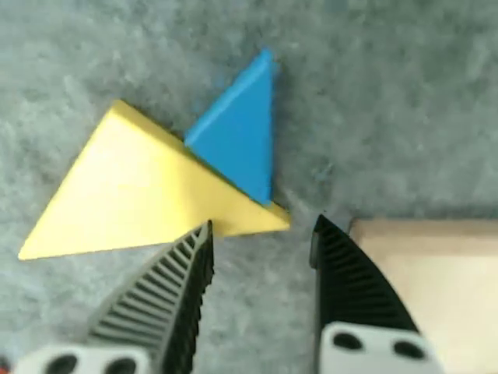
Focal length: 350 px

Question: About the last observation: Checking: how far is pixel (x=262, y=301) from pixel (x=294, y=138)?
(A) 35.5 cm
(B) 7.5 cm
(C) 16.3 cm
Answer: (B)

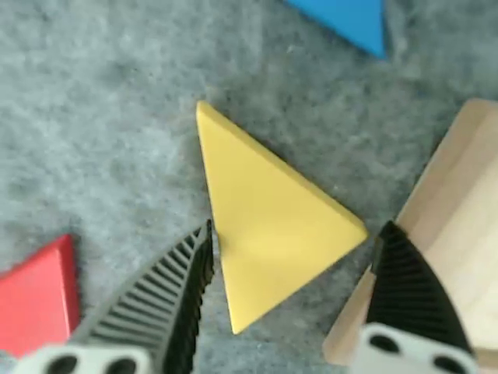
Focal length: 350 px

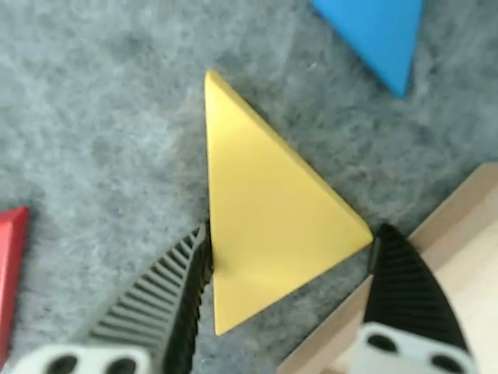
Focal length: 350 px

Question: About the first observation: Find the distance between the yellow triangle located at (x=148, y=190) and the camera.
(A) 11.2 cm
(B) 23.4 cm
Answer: (A)

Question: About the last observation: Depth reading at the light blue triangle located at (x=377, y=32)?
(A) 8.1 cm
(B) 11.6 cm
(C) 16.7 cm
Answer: (A)

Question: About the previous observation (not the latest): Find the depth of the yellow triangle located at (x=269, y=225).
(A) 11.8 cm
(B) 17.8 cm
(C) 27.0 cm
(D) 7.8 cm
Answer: (A)

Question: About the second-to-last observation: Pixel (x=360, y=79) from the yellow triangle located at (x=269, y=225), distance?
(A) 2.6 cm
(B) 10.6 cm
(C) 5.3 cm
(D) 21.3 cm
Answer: (C)

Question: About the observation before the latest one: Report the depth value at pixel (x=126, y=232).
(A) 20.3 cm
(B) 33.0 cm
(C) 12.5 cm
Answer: (C)

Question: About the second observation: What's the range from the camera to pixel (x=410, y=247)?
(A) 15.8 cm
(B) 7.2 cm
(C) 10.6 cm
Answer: (C)

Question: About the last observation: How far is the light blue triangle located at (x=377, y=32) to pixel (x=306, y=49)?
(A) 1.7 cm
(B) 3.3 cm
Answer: (A)

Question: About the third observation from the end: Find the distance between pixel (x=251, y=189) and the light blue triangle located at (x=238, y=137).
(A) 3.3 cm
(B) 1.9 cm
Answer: (B)

